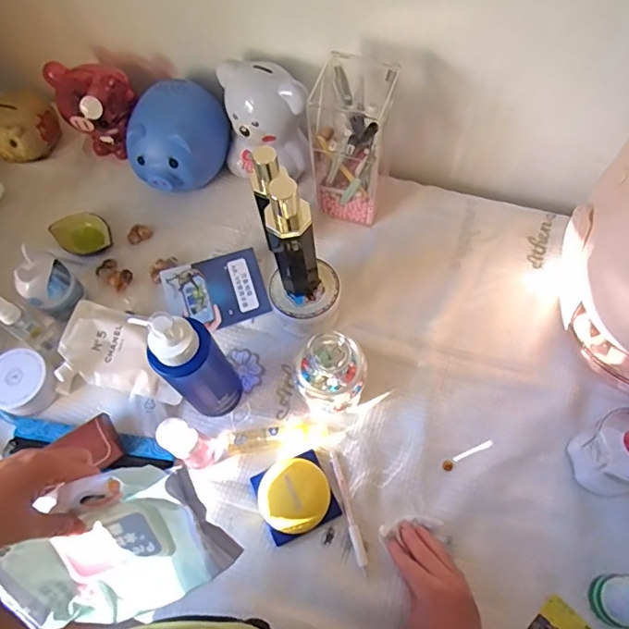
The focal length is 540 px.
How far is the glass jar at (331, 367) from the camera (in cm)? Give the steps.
Edge pixels: (331, 331), (331, 412)
Actual size ~ 9.3 cm
Size in the image = 412 - 331 = 81 px
Distance = focal length * actual size / size in the image = 540 * 9.3 / 81 = 62.0 cm
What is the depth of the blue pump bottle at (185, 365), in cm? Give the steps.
Edge pixels: (156, 313), (225, 415)
Actual size ~ 13.2 cm
Size in the image = sqrt((225 - 156)**2 + (415 - 313)**2) = 123 px
Distance = focal length * actual size / size in the image = 540 * 13.2 / 123 = 58.0 cm
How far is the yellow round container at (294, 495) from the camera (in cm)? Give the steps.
Edge pixels: (294, 457), (294, 534)
Actual size ~ 8.6 cm
Size in the image = 534 - 457 = 77 px
Distance = focal length * actual size / size in the image = 540 * 8.6 / 77 = 60.3 cm
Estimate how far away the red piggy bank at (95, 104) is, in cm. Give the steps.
Edge pixels: (99, 63), (99, 156)
Actual size ~ 14.1 cm
Size in the image = 156 - 63 = 93 px
Distance = focal length * actual size / size in the image = 540 * 14.1 / 93 = 81.9 cm
